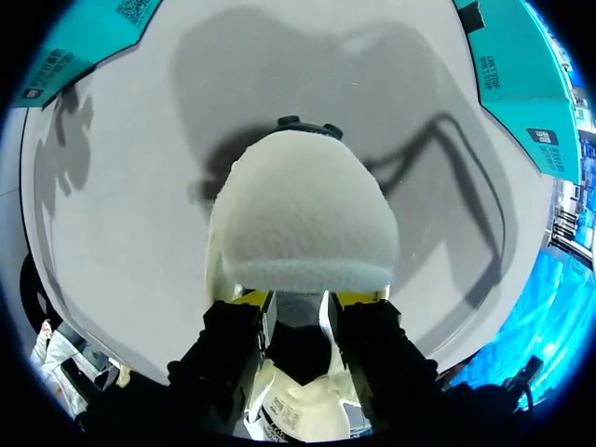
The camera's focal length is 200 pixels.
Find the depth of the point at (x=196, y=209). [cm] 14.8 cm
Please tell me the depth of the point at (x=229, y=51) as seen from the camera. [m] 0.114 m
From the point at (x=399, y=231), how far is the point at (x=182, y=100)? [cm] 22.7 cm
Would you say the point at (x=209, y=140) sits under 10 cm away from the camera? nope
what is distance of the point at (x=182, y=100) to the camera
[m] 0.121 m
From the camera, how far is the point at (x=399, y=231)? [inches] 6.7 in
